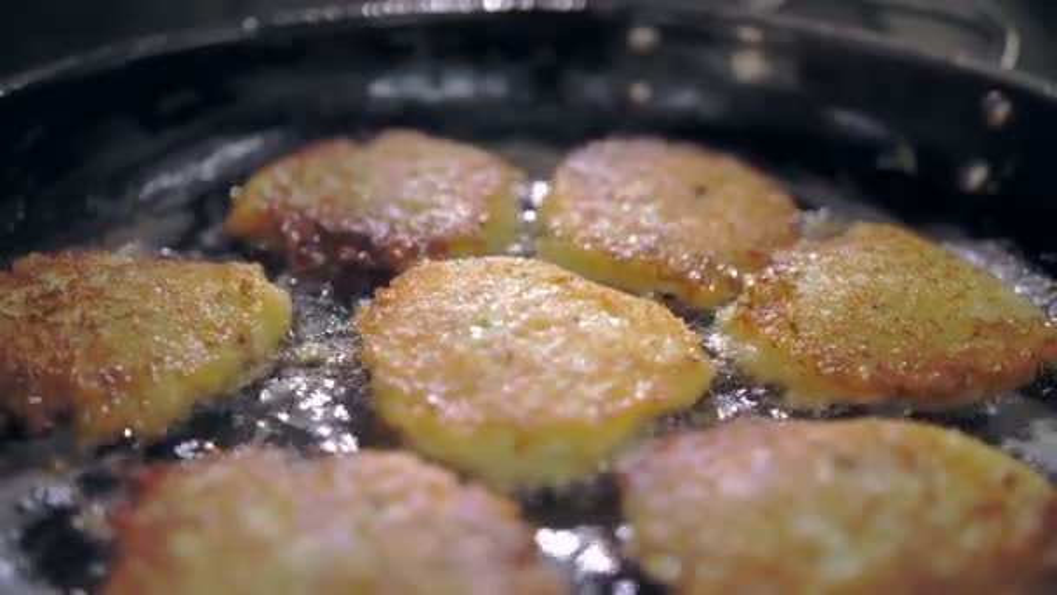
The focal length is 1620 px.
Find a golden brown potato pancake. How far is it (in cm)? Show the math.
Position in the image: (522, 366)
Edge pixels: (362, 355), (710, 380)
Size in pixels = √((710 − 362)² + (380 − 355)²) = 349 px
Real size ≈ 8.0 cm
Depth = focal length × real size / size in pixels = 1620 × 8.0 / 349 = 37.1 cm
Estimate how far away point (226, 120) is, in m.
0.480
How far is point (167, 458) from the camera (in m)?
0.357
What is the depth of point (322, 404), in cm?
37.3
